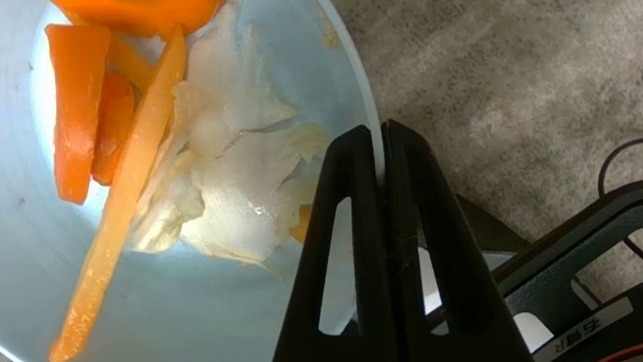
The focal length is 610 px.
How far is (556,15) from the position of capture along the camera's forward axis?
2.157 ft

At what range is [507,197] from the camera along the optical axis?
0.746 m

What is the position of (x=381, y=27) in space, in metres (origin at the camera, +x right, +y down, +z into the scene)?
(0.070, -0.173, 0.682)

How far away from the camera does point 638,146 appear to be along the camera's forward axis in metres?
0.706

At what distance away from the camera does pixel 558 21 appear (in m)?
0.660

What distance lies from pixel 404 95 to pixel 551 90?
169 millimetres

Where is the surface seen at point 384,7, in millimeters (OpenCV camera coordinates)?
(72, -194, 673)

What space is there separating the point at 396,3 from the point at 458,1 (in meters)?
0.069

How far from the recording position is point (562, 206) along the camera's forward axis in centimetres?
74.4

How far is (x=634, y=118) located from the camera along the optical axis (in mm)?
693

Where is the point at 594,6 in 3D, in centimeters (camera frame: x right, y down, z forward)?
(29.9, -19.1, 64.9)

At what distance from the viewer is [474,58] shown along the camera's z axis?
2.247 ft

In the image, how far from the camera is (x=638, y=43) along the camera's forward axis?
0.660 m

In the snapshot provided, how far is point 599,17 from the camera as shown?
654mm
